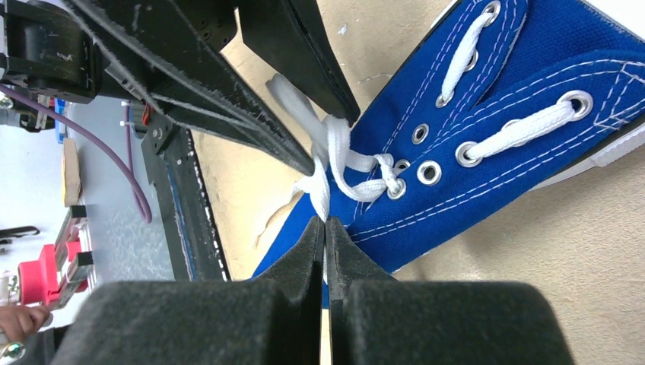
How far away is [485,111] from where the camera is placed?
111mm

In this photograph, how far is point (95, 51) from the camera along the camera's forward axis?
367 millimetres

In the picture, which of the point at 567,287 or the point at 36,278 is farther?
the point at 36,278

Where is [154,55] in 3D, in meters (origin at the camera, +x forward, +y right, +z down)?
(0.101, -0.054, -0.041)

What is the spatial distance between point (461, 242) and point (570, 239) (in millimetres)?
47

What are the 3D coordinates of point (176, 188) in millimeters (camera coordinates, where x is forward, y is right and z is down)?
(400, -185, 0)

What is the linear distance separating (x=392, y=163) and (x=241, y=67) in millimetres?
217

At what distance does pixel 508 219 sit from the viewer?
0.508ft

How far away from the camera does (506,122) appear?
108 mm

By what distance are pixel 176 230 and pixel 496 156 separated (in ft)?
1.26

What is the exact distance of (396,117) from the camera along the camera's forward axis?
155 millimetres

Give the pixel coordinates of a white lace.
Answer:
(322,191)

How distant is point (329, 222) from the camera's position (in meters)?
0.13

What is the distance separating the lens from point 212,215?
1.152 feet

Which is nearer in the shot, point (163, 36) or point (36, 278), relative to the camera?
point (163, 36)

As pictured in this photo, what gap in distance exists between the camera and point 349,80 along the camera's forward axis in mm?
218

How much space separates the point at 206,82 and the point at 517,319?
0.12 meters

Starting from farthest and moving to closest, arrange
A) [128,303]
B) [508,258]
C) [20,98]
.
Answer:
[20,98] > [508,258] > [128,303]
